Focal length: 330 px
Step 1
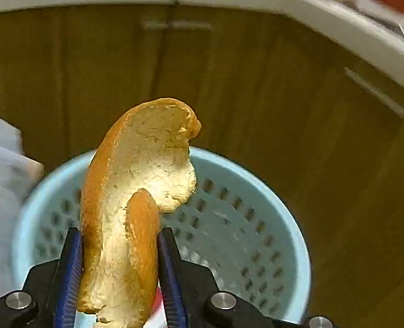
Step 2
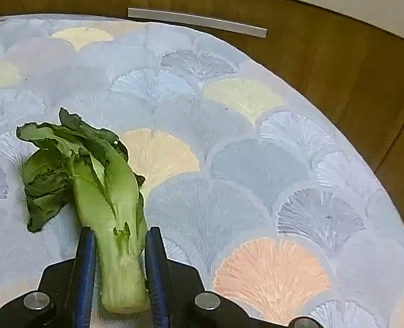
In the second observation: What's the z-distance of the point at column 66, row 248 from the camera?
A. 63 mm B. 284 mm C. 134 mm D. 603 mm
C.

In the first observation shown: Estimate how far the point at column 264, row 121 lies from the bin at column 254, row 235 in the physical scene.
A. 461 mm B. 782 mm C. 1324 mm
A.

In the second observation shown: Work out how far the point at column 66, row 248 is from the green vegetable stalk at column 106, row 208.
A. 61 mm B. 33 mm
B.

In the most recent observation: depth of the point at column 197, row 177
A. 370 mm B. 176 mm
B.

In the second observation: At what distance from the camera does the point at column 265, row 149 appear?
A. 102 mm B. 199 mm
B.

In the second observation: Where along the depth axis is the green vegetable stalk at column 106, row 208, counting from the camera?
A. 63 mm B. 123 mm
B.

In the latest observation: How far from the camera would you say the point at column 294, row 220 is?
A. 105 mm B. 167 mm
B.

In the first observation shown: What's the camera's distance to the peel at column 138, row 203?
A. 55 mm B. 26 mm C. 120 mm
C.

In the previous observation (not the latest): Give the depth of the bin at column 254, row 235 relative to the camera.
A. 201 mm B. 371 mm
B.

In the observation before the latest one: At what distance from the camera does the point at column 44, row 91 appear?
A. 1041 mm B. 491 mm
B.

